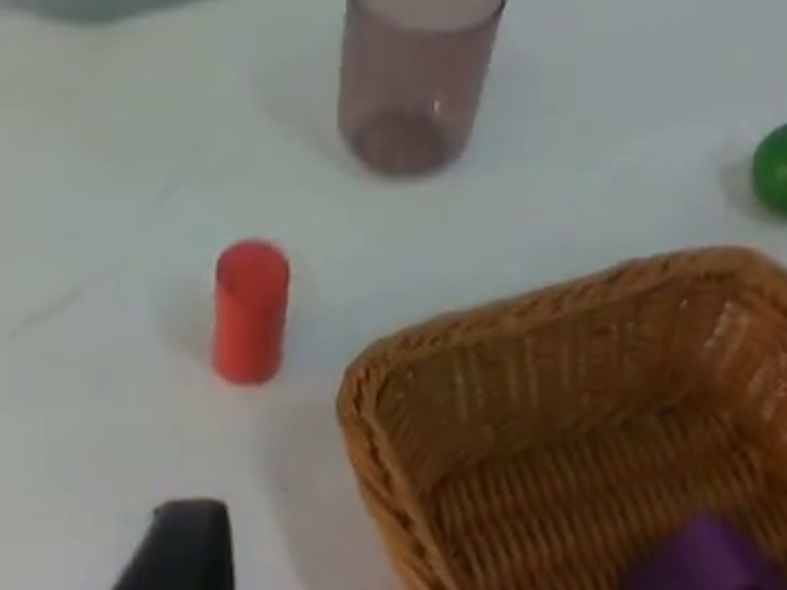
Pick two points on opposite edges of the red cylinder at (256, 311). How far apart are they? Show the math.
Real size ≈ 2.7 cm
Edges: (216, 309), (284, 313)
Apparent size = √((284 - 216)² + (313 - 309)²) = 68 px
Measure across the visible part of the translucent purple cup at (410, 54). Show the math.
Real size ≈ 6.8 cm
Edges: (342, 49), (488, 61)
Apparent size = √((488 - 342)² + (61 - 49)²) = 146 px
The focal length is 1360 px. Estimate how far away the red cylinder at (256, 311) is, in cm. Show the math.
Distance from the camera = focal length · real size / apparent size = 1360 · 2.7 / 68 = 54.0 cm
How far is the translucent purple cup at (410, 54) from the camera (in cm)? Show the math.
Distance from the camera = focal length · real size / apparent size = 1360 · 6.8 / 146 = 63.3 cm
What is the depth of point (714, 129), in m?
0.683
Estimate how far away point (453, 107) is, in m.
0.637
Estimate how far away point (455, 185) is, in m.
0.649
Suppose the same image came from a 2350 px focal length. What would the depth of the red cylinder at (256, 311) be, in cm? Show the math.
Distance from the camera = focal length · real size / apparent size = 2350 · 2.7 / 68 = 93.3 cm
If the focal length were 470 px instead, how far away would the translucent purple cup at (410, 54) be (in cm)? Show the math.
Distance from the camera = focal length · real size / apparent size = 470 · 6.8 / 146 = 21.9 cm
